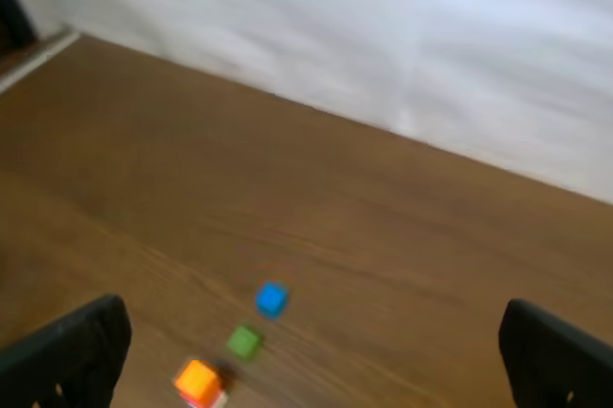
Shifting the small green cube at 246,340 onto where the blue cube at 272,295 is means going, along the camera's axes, 2 cm right, 4 cm up and 4 cm forward.
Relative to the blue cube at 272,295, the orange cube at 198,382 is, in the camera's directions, 5 cm left, 5 cm down and 11 cm back.
